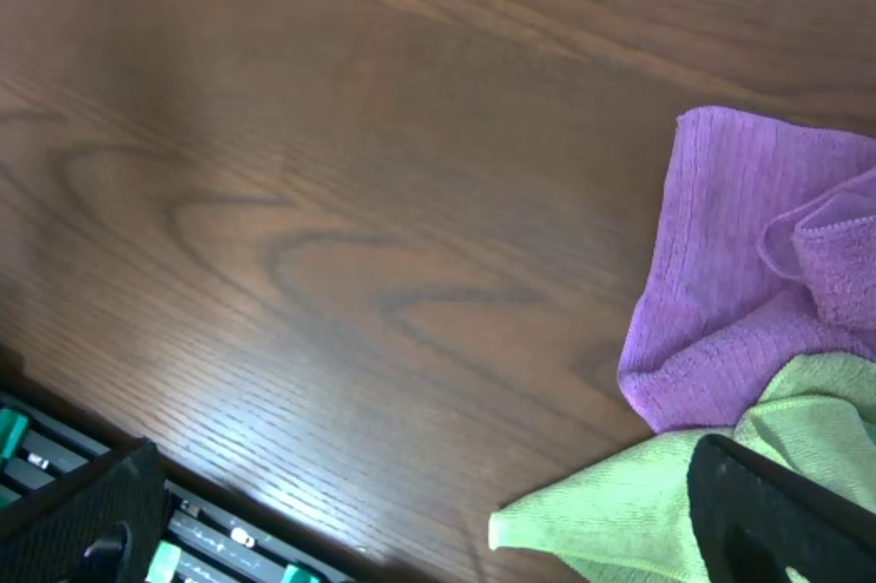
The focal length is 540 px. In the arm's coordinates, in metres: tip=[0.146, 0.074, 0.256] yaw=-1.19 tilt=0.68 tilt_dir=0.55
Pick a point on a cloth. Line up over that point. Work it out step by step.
Cloth: at (808, 249)
Where the gripper would land: (473, 432)
Offset right in the picture ≈ 0.185 m
Offset up in the picture ≈ 0.099 m
Picture right, in the arm's axes = (cos(yaw), sin(yaw)) = (cos(-1.19), sin(-1.19)) = (0.372, -0.928)
Picture up, in the arm's axes = (-sin(yaw), cos(yaw)) = (0.928, 0.372)
Move = offset right × picture right + offset up × picture up = 0.185 × (0.372, -0.928) + 0.099 × (0.928, 0.372) = (0.161, -0.135) m
Target = tip + move = (0.146, 0.074) + (0.161, -0.135) = (0.307, -0.061) m
Distance to move = √(0.161² + (-0.135)²) = 0.210 m
Lined up before moving (within 0.02 m)? 0.210 ≥ 0.02, so no
